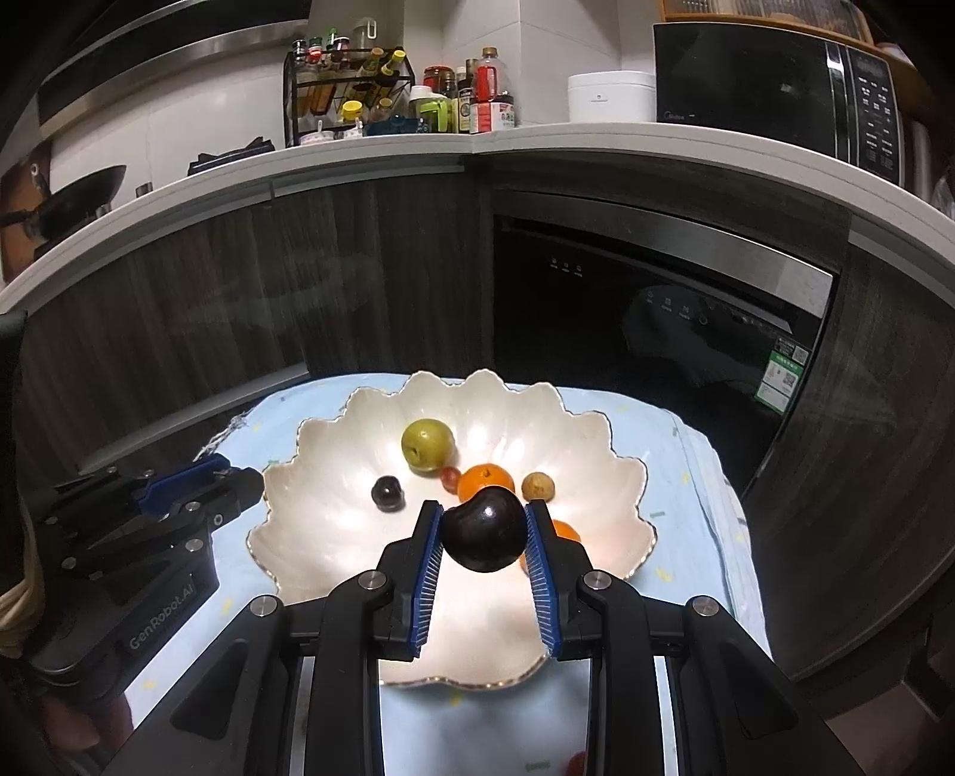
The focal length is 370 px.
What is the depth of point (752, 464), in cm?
37.5
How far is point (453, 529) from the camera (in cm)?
11.1
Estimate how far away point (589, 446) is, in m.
0.293
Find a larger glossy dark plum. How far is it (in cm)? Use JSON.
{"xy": [484, 532], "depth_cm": 10.8}
